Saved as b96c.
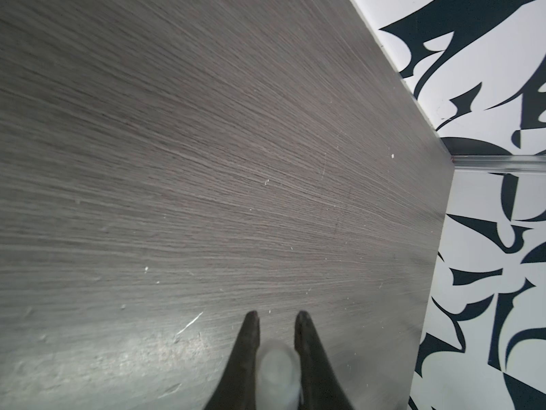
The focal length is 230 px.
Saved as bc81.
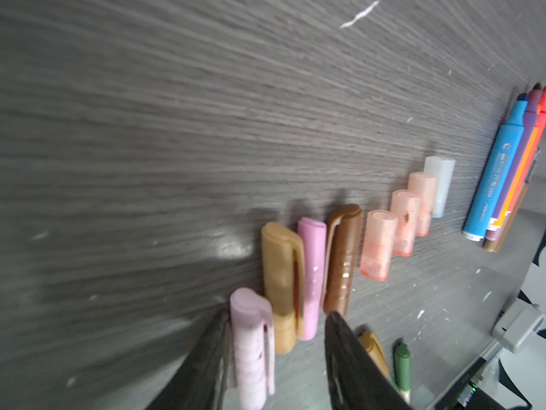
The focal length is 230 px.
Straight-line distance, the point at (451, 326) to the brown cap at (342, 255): 28.8 cm.
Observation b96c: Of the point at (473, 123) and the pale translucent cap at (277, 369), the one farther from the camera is the point at (473, 123).
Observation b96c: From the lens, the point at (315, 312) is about 29.0 cm away.
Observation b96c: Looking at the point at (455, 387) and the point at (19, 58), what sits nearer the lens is the point at (19, 58).
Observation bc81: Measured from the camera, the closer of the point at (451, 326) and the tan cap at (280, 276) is the tan cap at (280, 276).
